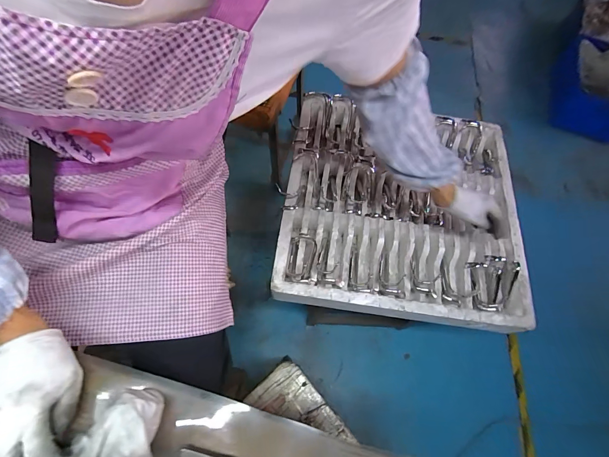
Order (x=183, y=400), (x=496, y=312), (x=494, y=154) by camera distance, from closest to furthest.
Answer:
(x=183, y=400) < (x=496, y=312) < (x=494, y=154)

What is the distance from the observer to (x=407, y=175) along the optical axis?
1.761 feet

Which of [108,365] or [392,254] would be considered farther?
[392,254]

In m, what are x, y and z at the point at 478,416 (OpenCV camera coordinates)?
(0.673, 0.725, 1.208)

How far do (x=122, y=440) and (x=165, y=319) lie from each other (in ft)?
0.66

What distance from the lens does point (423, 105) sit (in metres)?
0.48

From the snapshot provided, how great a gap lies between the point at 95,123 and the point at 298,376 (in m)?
0.66

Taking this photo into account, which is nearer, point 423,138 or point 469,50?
point 423,138

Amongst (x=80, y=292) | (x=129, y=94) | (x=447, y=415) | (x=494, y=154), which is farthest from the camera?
(x=447, y=415)

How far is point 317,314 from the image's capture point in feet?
3.45

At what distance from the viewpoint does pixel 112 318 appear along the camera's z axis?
44.1 cm

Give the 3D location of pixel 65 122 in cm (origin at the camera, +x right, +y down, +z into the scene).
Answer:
(-18.4, -8.2, 24.1)

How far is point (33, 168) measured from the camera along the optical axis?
13.74 inches

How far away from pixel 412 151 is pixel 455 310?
1.158 feet

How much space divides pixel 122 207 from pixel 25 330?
179 mm

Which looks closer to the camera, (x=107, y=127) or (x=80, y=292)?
(x=107, y=127)

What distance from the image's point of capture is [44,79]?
7.47 inches

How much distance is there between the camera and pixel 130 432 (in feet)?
0.90

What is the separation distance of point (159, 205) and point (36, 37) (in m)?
0.32

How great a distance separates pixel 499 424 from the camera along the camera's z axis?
1.16 meters

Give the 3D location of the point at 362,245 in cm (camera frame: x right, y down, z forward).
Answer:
(13.2, 3.8, 71.0)

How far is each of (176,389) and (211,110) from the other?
29.8 centimetres

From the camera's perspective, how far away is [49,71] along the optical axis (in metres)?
0.18
